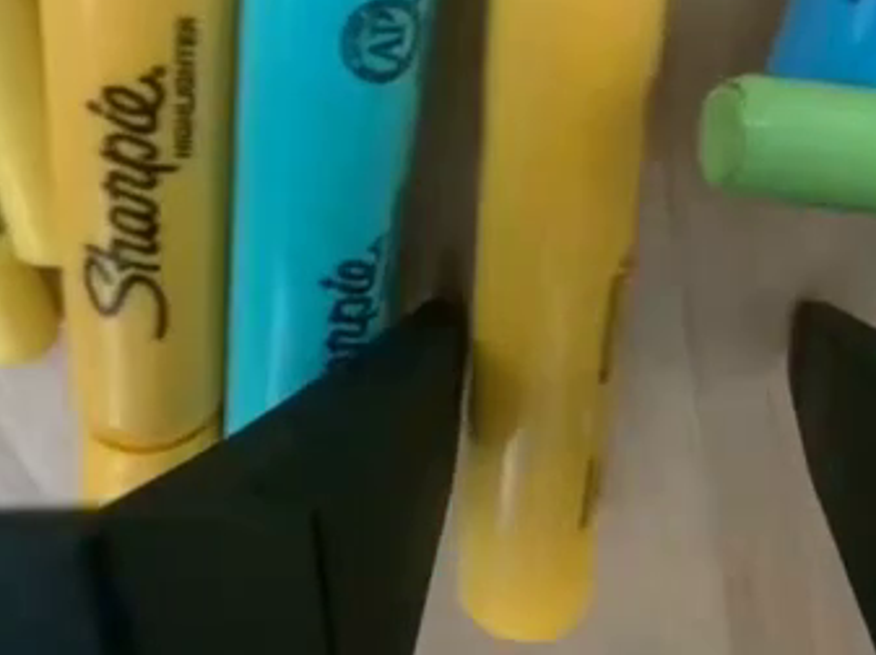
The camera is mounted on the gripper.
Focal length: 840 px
Q: How far is the yellow highlighter at pixel <557, 191> displaced sideways from the gripper fingers in cm?
A: left by 1 cm
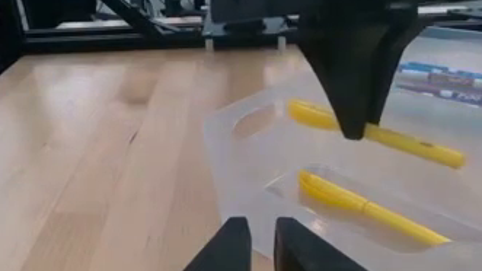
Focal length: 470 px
Q: How far is the marker at pixel <389, 140> displaced sideways from the gripper fingers in cm?
A: right by 10 cm
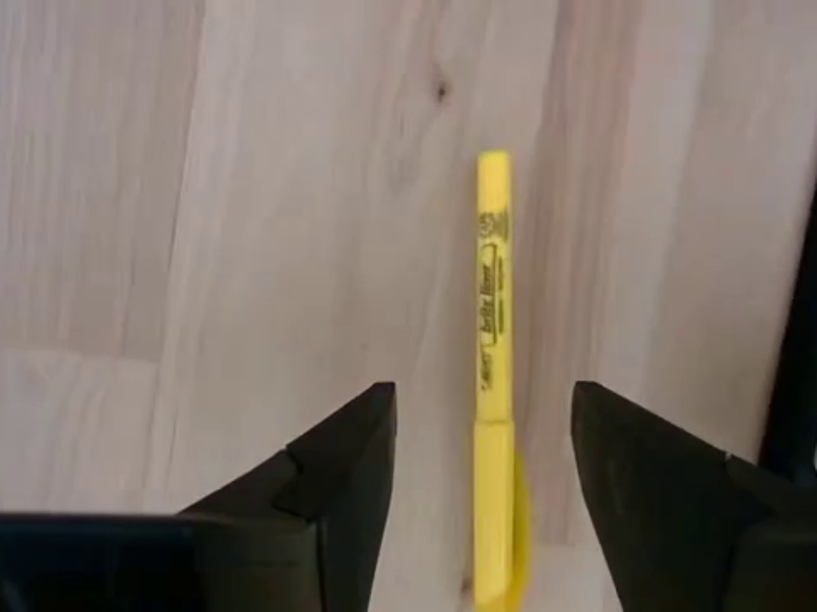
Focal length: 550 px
Q: How far is the marker at pixel <489, 374> displaced sideways from the gripper fingers in cm?
A: right by 1 cm
